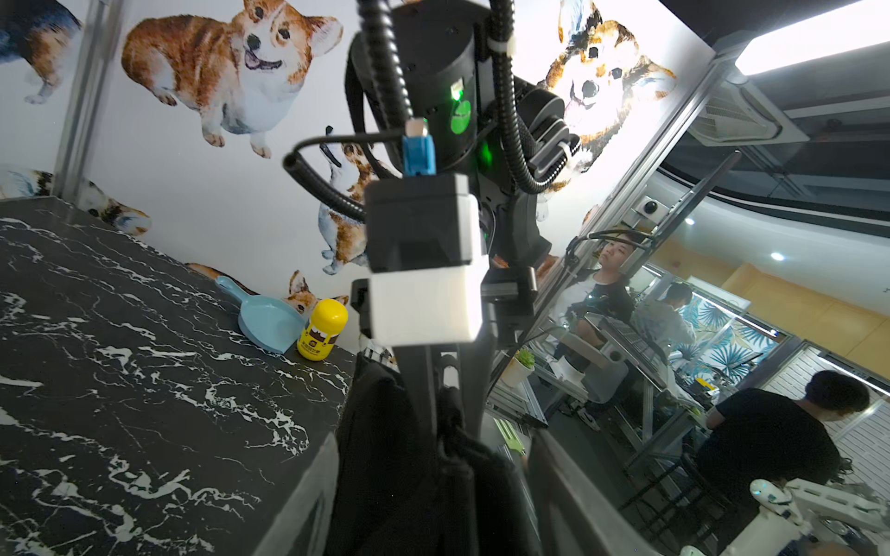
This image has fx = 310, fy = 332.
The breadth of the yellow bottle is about 7.0 centimeters.
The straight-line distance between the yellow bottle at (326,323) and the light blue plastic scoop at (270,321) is 14.6 centimeters.
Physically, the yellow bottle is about 12.9 centimeters in length.
